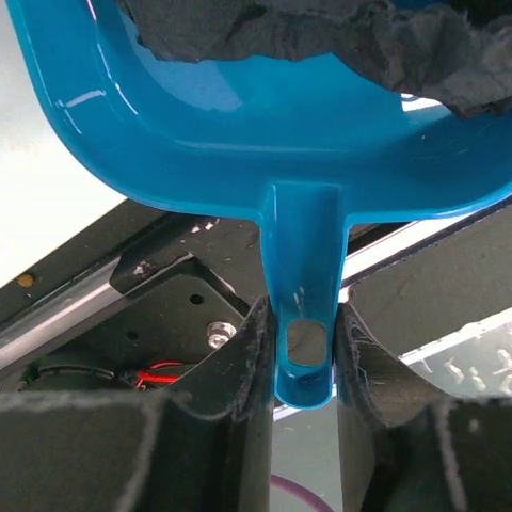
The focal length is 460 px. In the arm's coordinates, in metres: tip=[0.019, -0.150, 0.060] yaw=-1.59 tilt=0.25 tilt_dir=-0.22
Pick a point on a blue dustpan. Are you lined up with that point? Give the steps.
Blue dustpan: at (274, 143)
Where the gripper would land: (311, 312)
Error right in the image ≈ -0.009 m
Error up in the image ≈ 0.053 m
Image right, in the arm's axes = (cos(yaw), sin(yaw)) = (cos(-1.59), sin(-1.59)) = (-0.019, -1.000)
Image up, in the arm's axes = (-sin(yaw), cos(yaw)) = (1.000, -0.019)
Move = error right · image right + error up · image up = -0.009 · (-0.019, -1.000) + 0.053 · (1.000, -0.019) = (0.053, 0.008) m
New position = tip + move = (0.019, -0.150) + (0.053, 0.008) = (0.072, -0.142) m
Distance to move = √(0.053² + 0.008²) = 0.054 m
Lined up (within 0.02 m)? 0.054 ≥ 0.02, so no
